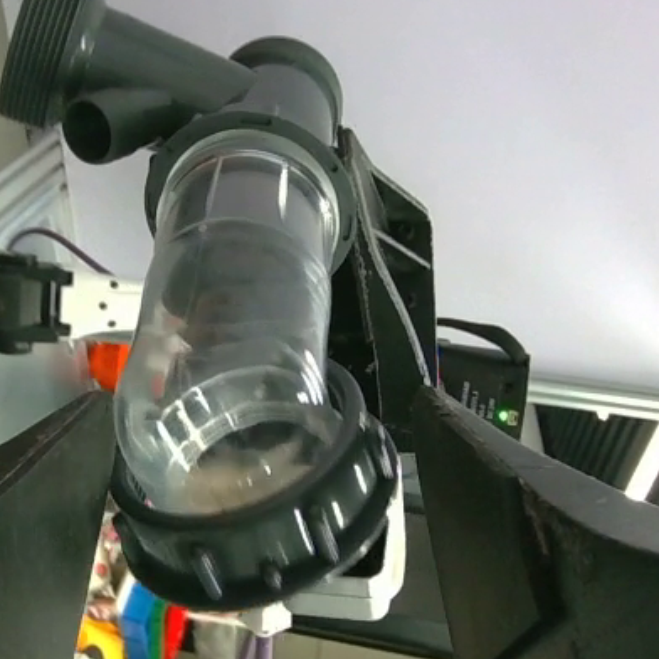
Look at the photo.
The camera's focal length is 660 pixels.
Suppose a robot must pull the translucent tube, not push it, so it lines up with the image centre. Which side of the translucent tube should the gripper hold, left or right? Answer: right
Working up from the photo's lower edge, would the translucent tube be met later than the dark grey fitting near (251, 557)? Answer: yes
